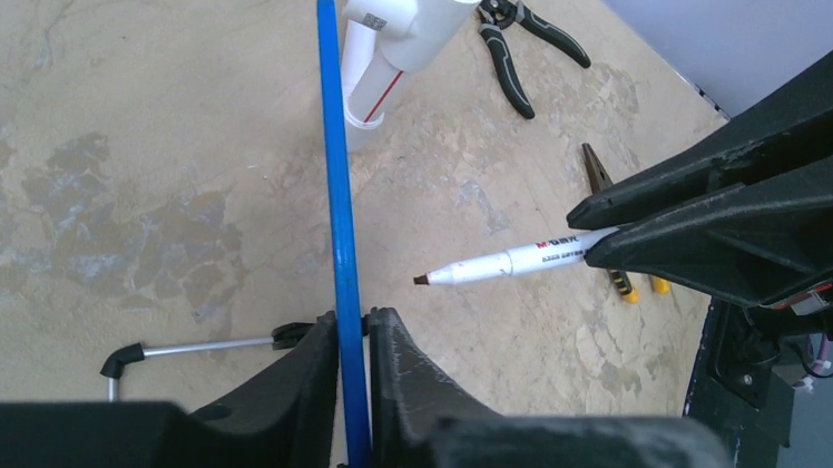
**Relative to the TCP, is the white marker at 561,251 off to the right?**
yep

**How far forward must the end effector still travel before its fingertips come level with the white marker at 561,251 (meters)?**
0.023

